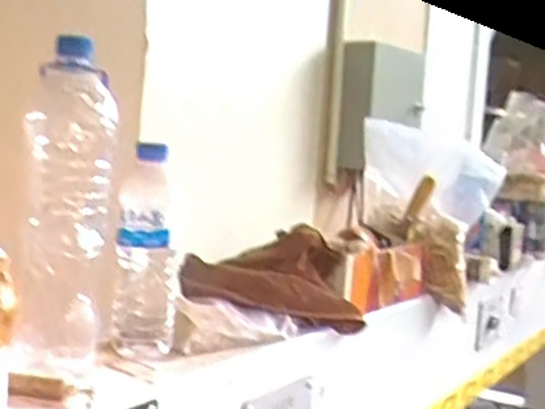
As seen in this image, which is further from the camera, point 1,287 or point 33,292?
point 33,292

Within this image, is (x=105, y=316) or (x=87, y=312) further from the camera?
(x=105, y=316)

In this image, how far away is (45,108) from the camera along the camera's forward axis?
696mm

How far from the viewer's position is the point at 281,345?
87.1 centimetres

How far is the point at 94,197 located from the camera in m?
0.671

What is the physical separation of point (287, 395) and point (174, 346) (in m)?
0.163

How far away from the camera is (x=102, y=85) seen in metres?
0.673

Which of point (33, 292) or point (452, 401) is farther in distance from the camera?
point (452, 401)

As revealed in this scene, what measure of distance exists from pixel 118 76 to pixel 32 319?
74.83 inches

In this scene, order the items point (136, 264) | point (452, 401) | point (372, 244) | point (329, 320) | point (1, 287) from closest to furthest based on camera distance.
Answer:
1. point (1, 287)
2. point (136, 264)
3. point (329, 320)
4. point (372, 244)
5. point (452, 401)

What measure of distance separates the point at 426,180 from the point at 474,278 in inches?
9.51

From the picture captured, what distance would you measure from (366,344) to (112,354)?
73.4 centimetres

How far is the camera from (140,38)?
2329 millimetres

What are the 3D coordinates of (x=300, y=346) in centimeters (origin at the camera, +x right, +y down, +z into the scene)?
(3.4, 17.1, 91.4)

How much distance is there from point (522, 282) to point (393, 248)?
0.728 m

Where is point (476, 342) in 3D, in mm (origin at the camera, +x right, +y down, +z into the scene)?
(392, 266, 1472)

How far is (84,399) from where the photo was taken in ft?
2.016

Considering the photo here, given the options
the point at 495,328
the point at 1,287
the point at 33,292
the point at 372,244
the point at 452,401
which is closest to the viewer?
the point at 1,287

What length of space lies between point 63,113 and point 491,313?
1.157 metres

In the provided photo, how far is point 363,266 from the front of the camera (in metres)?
1.014

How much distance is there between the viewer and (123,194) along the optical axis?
30.74 inches

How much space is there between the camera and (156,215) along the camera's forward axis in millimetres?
744

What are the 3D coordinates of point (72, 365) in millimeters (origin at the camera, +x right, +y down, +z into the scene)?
(-184, 148, 689)
